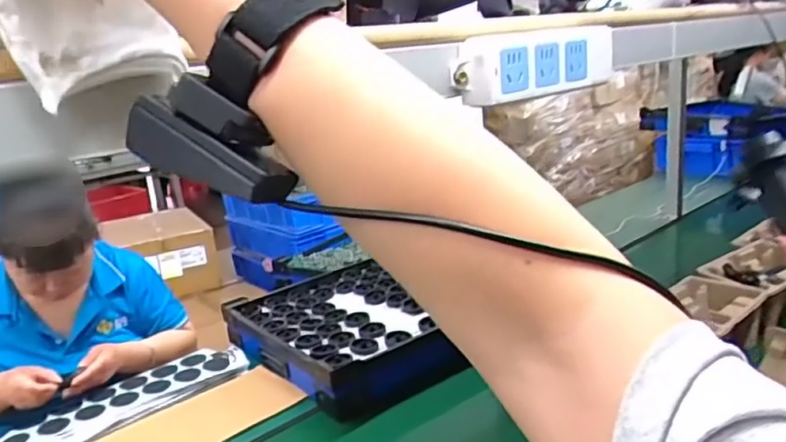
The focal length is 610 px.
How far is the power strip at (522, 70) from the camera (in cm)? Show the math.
Opposite edges: (451, 75), (612, 58)
Physical size ~ 13.3 cm
Apparent size = sqrt((612 - 451)**2 + (75 - 58)**2) = 162 px
Distance = focal length * physical size / apparent size = 610 * 13.3 / 162 = 50.1 cm
